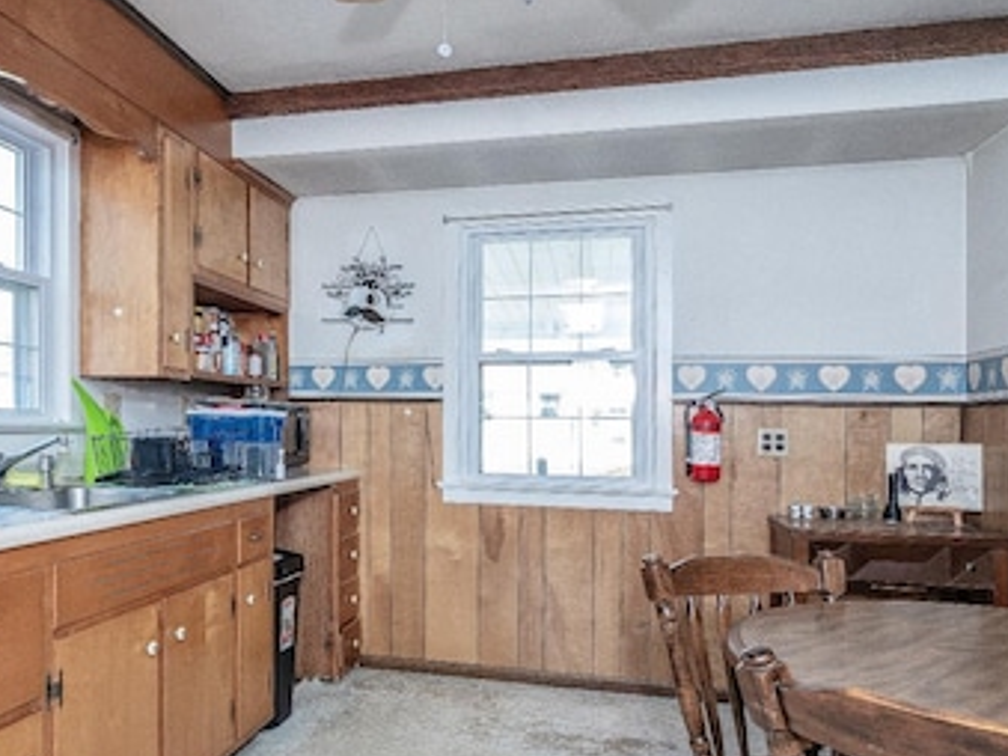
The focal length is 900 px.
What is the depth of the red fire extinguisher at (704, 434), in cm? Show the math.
Edges: (706, 395), (703, 484)
True size: about 37.7 cm
Size in the image = sqrt((706 - 703)^2 + (484 - 395)^2) = 89 px
Depth = focal length * true size / size in the image = 900 * 37.7 / 89 = 381.2 cm
